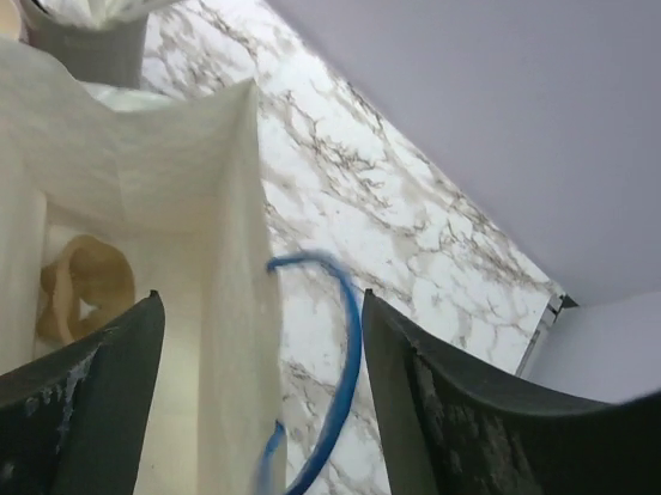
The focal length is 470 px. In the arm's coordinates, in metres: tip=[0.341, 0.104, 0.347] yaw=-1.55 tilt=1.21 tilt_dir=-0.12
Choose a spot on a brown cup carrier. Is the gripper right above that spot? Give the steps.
Brown cup carrier: pixel (90, 270)
Spot straight below the gripper: (154, 371)
Offset right in the image ~ -0.066 m
Offset up in the image ~ 0.083 m
Image right, in the arm's axes = (cos(yaw), sin(yaw)) = (cos(-1.55), sin(-1.55)) = (0.021, -1.000)
Image up, in the arm's axes = (-sin(yaw), cos(yaw)) = (1.000, 0.021)
Move = offset right * image right + offset up * image up = -0.066 * (0.021, -1.000) + 0.083 * (1.000, 0.021) = (0.082, 0.068) m
New position = tip + move = (0.341, 0.104) + (0.082, 0.068) = (0.423, 0.172) m
Distance to move = sqrt(0.082**2 + 0.068**2) = 0.107 m
Lined up (within 0.02 m)? 0.107 >= 0.02, so no
